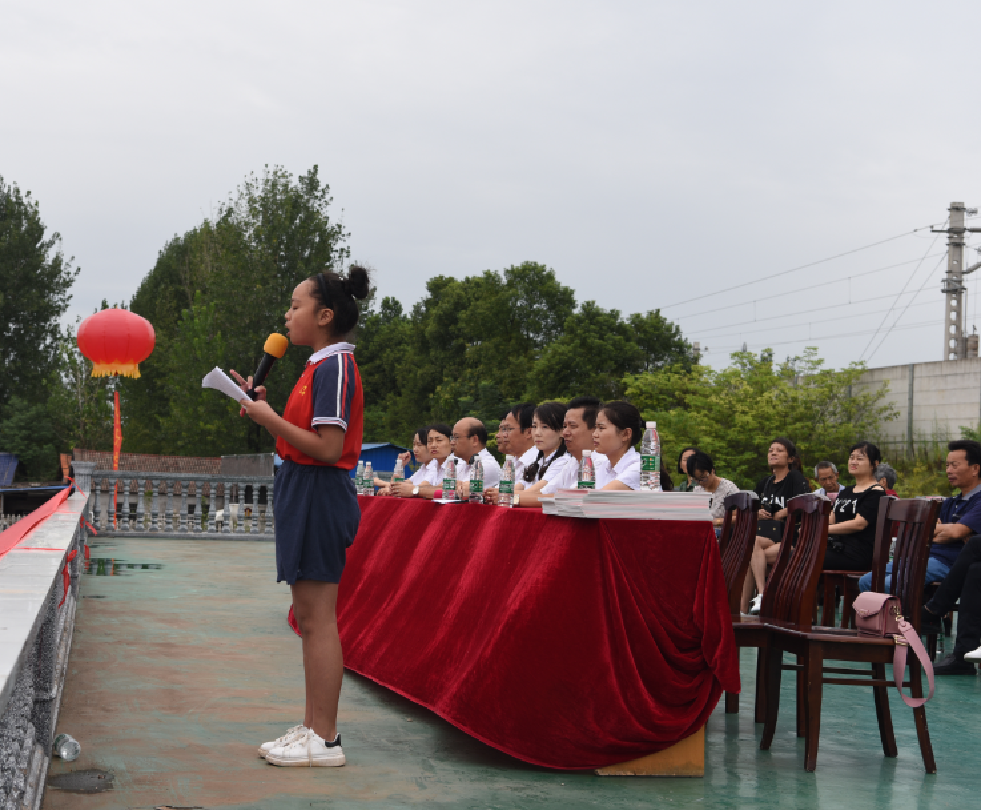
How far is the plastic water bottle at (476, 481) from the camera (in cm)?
482.8
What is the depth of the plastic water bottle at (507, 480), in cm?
452.0
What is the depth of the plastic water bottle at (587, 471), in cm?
408.2
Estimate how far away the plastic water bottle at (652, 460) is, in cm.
357.4
